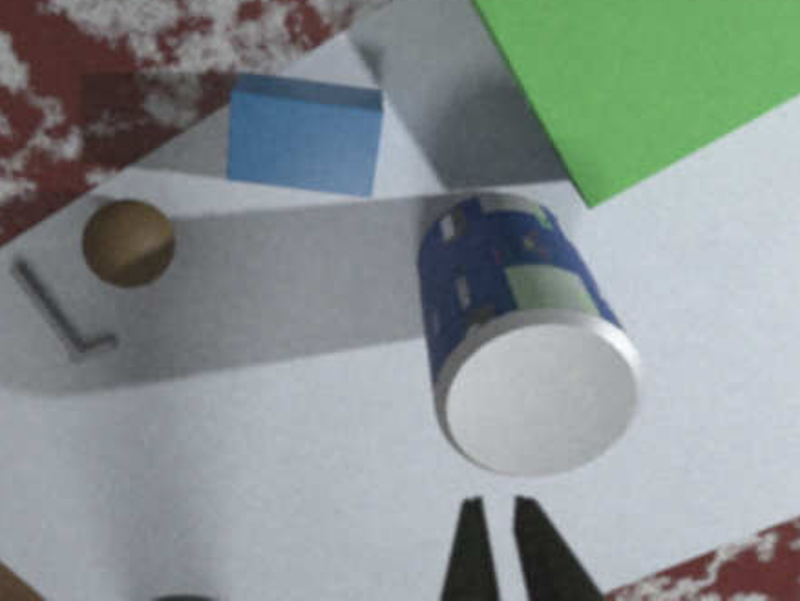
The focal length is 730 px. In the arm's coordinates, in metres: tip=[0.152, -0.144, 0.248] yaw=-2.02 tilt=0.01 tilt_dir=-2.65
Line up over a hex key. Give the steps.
Hex key: pixel (59, 320)
Going straight down, the gripper lands at: (418, 143)
Error right in the image ≈ -0.176 m
Error up in the image ≈ -0.084 m
Image right, in the arm's axes = (cos(yaw), sin(yaw)) = (cos(-2.02), sin(-2.02)) = (-0.434, -0.901)
Image up, in the arm's axes = (-sin(yaw), cos(yaw)) = (0.901, -0.434)
Move = error right · image right + error up · image up = -0.176 · (-0.434, -0.901) + (-0.084) · (0.901, -0.434) = (0.001, 0.195) m
Target = tip + move = (0.152, -0.144) + (0.001, 0.195) = (0.153, 0.051) m
Distance to move = √(0.001² + 0.195²) = 0.195 m
Lined up before the move (within 0.02 m)? 0.195 ≥ 0.02, so no
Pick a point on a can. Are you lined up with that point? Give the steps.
Can: pixel (521, 340)
Going straight down, the gripper lands at: (418, 143)
Error right in the image ≈ 0.026 m
Error up in the image ≈ -0.033 m
Image right, in the arm's axes = (cos(yaw), sin(yaw)) = (cos(-2.02), sin(-2.02)) = (-0.434, -0.901)
Image up, in the arm's axes = (-sin(yaw), cos(yaw)) = (0.901, -0.434)
Move = error right · image right + error up · image up = 0.026 · (-0.434, -0.901) + (-0.033) · (0.901, -0.434) = (-0.041, -0.009) m
Target = tip + move = (0.152, -0.144) + (-0.041, -0.009) = (0.111, -0.153) m
Distance to move = √((-0.041)² + (-0.009)²) = 0.042 m
Lined up (within 0.02 m)? 0.042 ≥ 0.02, so no
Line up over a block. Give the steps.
Block: pixel (304, 134)
Going straight down, the gripper lands at: (418, 143)
Error right in the image ≈ -0.048 m
Error up in the image ≈ 0.017 m
Image right, in the arm's axes = (cos(yaw), sin(yaw)) = (cos(-2.02), sin(-2.02)) = (-0.434, -0.901)
Image up, in the arm's axes = (-sin(yaw), cos(yaw)) = (0.901, -0.434)
Move = error right · image right + error up · image up = -0.048 · (-0.434, -0.901) + 0.017 · (0.901, -0.434) = (0.036, 0.036) m
Target = tip + move = (0.152, -0.144) + (0.036, 0.036) = (0.188, -0.108) m
Distance to move = √(0.036² + 0.036²) = 0.051 m
Lined up before the move (within 0.02 m)? 0.051 ≥ 0.02, so no
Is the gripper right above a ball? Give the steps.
Ball: pixel (128, 243)
Going straight down, the gripper lands at: (418, 143)
Error right in the image ≈ -0.124 m
Error up in the image ≈ -0.029 m
Image right, in the arm's axes = (cos(yaw), sin(yaw)) = (cos(-2.02), sin(-2.02)) = (-0.434, -0.901)
Image up, in the arm's axes = (-sin(yaw), cos(yaw)) = (0.901, -0.434)
Move = error right · image right + error up · image up = -0.124 · (-0.434, -0.901) + (-0.029) · (0.901, -0.434) = (0.028, 0.124) m
Target = tip + move = (0.152, -0.144) + (0.028, 0.124) = (0.180, -0.020) m
Distance to move = √(0.028² + 0.124²) = 0.127 m
Lined up (within 0.02 m)? 0.127 ≥ 0.02, so no
